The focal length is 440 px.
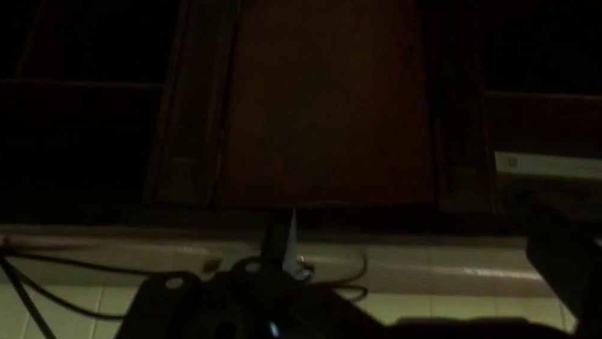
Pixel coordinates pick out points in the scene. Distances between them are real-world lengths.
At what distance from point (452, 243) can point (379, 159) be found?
0.246 ft

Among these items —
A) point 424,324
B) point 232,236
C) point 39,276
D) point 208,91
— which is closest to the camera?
point 424,324

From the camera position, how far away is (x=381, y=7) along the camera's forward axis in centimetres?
35.5

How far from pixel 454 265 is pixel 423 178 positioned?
0.10 m

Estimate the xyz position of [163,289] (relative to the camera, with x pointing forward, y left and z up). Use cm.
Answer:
(10.6, 3.2, -2.8)

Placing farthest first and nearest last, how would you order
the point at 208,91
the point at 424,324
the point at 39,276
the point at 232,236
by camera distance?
the point at 39,276
the point at 208,91
the point at 232,236
the point at 424,324

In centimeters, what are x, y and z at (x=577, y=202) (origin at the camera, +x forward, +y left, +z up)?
(44.8, -29.5, -3.5)

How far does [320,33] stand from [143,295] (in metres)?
0.29

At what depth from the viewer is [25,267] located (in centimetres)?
38.5

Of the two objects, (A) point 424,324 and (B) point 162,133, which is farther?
(B) point 162,133

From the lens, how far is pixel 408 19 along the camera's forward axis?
0.35 metres

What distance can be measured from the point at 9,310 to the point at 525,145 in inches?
24.94

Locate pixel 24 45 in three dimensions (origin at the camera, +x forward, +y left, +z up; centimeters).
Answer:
(38.2, 22.9, 10.4)

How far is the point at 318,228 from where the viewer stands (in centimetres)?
29.3

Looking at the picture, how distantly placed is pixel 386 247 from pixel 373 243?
0.01m

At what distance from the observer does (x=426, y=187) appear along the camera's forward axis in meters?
0.29

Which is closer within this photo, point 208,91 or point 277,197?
point 277,197

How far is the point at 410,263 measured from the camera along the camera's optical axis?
346 millimetres

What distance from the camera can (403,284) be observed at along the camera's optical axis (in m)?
0.47

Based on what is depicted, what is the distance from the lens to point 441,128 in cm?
32.0

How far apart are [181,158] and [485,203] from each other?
0.22 metres

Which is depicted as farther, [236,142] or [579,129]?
[579,129]

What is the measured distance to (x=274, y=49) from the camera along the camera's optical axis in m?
0.35
